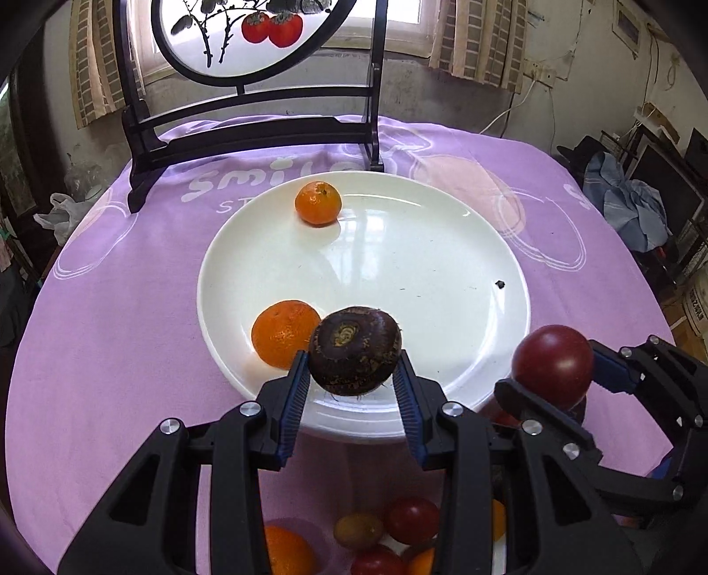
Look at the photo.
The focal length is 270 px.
The image puts the white plate at a depth of 0.225 meters.
To fit around the dark brown wrinkled fruit, the fingers should spread 0.039 meters.
The camera depth at the dark brown wrinkled fruit is 0.103 meters.
